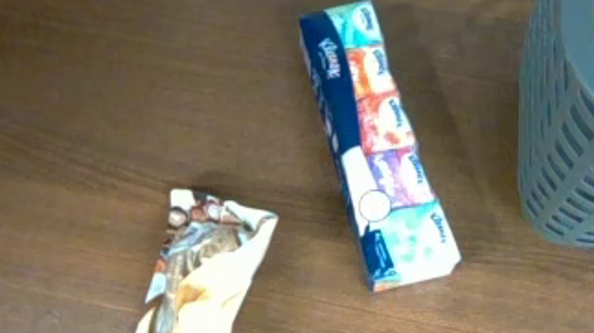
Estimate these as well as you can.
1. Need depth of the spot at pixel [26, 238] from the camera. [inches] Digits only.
22.0
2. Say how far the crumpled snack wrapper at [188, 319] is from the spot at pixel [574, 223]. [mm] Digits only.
297
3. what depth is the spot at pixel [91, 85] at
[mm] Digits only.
625
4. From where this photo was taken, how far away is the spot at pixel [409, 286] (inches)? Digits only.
20.1
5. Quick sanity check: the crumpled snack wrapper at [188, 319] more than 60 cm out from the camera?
no
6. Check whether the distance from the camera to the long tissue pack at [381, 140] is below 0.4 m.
no
